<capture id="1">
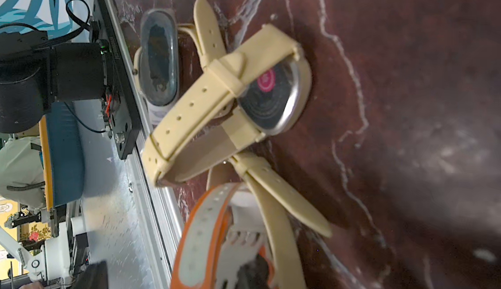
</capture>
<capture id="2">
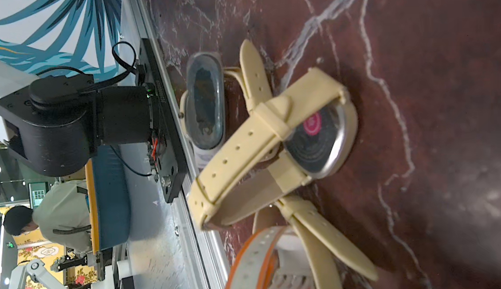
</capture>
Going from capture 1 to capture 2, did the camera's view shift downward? no
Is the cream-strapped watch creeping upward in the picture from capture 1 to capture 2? no
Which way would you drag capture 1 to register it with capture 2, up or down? down
